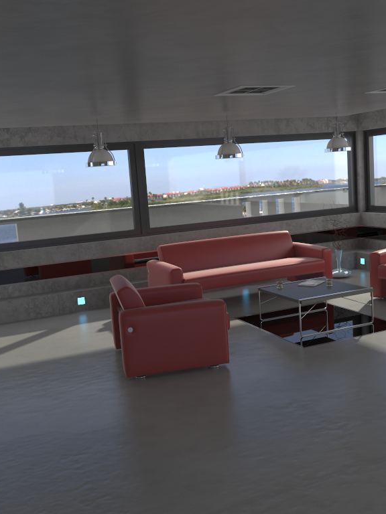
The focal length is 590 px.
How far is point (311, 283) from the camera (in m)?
7.515
